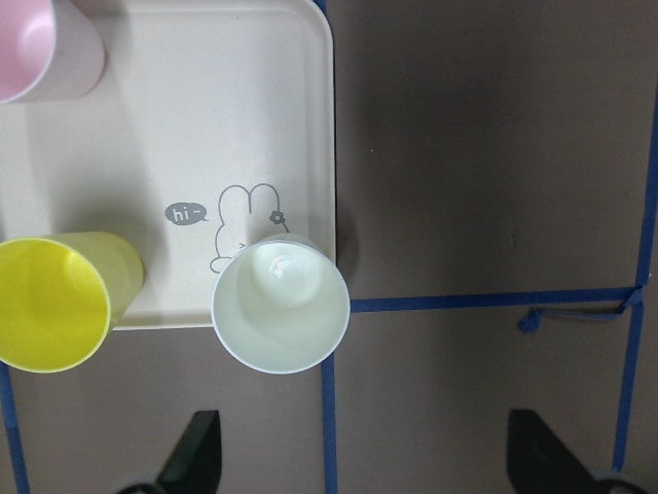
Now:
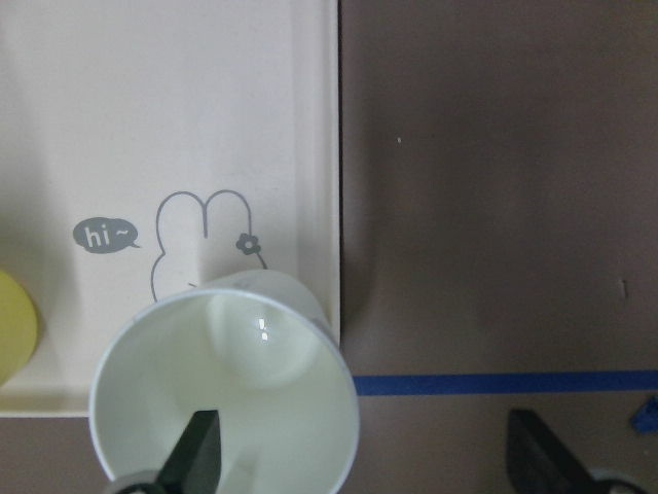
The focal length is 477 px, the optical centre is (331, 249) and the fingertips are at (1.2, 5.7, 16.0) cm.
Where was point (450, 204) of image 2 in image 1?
[405, 191]
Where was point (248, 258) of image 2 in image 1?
[277, 226]
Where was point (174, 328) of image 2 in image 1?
[239, 269]
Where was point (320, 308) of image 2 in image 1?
[324, 255]
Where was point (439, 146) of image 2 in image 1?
[397, 154]
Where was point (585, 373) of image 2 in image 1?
[490, 294]
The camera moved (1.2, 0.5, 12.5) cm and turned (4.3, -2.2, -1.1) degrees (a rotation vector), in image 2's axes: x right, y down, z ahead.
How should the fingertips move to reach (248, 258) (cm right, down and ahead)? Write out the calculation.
In image 1: (277, 226)
Lens distortion: small
Corrected for the turn = (277, 226) rotated by (-4.3, 2.2, 1.1) degrees = (296, 261)
Parallax in x = 296 − 248 = 48 px
Pixels from centre = 296 − 331 = -35 px
Depth = (focal length × move right − pixels from centre × move ahead) / parallax = (477 × 1.2 − (-35) × 12.5) / 48 = (572.4 − (-437.5)) / 48 = 1009.9 / 48 = 21.0 cm
Right of the camera = (x − centre x) × depth / focal length = (248 − 331) × 21.0 / 477 = -3.7 cm
Down from the camera = (y − centre y) × depth / focal length = (258 − 249) × 21.0 / 477 = 0.4 cm
Offset = (right, down, depth) − fingertips = (-3.7, 0.4, 21.0) − (1.2, 5.7, 16.0) = (-4.9, -5.3, 5.0) cm
Between the fingers? no
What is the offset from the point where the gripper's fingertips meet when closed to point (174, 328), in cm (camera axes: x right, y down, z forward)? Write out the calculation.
In image 1: (239, 269)
Lens distortion: small
Corrected for the turn = (239, 269) rotated by (-4.3, 2.2, 1.1) degrees = (257, 303)
Parallax in x = 257 − 174 = 83 px
Pixels from centre = 257 − 331 = -74 px
Depth = (focal length × move right − pixels from centre × move ahead) / parallax = (477 × 1.2 − (-74) × 12.5) / 83 = (572.4 − (-925)) / 83 = 1497.4 / 83 = 18.0 cm
Right of the camera = (x − centre x) × depth / focal length = (174 − 331) × 18.0 / 477 = -5.9 cm
Down from the camera = (y − centre y) × depth / focal length = (328 − 249) × 18.0 / 477 = 3.0 cm
Offset = (right, down, depth) − fingertips = (-5.9, 3.0, 18.0) − (1.2, 5.7, 16.0) = (-7.1, -2.7, 2.0) cm
Between the fingers? no
